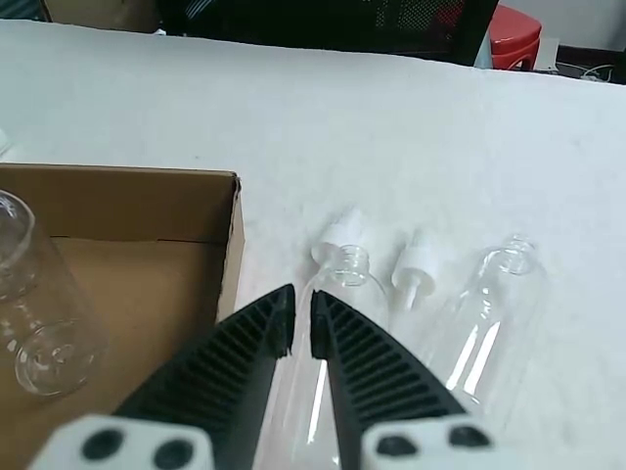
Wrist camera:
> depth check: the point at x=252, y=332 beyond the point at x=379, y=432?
yes
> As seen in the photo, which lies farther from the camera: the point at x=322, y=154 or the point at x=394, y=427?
the point at x=322, y=154
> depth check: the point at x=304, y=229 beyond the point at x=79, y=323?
yes
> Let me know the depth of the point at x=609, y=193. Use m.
~0.343m
